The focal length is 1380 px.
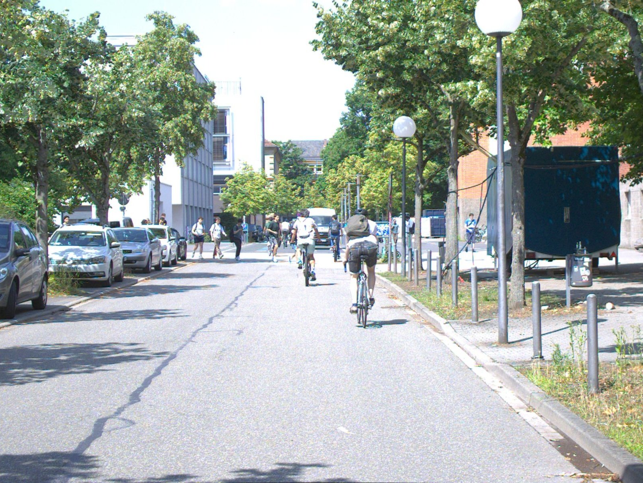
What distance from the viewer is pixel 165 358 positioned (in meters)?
15.2

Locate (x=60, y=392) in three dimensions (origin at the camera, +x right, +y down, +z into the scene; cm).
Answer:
(-236, 135, 1244)

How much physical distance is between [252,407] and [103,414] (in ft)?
4.03

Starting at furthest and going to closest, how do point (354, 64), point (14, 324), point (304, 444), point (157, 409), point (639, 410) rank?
1. point (354, 64)
2. point (14, 324)
3. point (157, 409)
4. point (639, 410)
5. point (304, 444)

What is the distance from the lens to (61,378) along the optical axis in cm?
1361

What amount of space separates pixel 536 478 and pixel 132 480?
7.91 ft

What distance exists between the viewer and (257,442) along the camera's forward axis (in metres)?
9.54

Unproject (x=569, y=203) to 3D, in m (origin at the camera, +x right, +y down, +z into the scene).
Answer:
(5.78, -0.89, 32.07)

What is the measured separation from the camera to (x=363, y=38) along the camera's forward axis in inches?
1152

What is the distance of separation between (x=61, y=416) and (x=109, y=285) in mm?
23301

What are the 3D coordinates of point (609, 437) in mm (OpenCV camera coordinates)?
(1909, 1290, 9138)

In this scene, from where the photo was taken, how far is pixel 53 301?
24.7 metres

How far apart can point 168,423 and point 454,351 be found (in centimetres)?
615

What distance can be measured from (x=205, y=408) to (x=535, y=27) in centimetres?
915

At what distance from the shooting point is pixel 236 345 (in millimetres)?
16978

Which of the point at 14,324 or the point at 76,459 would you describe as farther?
the point at 14,324

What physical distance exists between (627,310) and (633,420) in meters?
10.5

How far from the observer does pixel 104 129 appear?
36.7 m

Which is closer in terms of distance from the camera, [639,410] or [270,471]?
[270,471]

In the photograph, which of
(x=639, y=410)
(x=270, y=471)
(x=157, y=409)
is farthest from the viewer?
(x=157, y=409)

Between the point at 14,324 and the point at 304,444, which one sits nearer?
the point at 304,444

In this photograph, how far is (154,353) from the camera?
52.2ft

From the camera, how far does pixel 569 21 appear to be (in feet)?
68.2
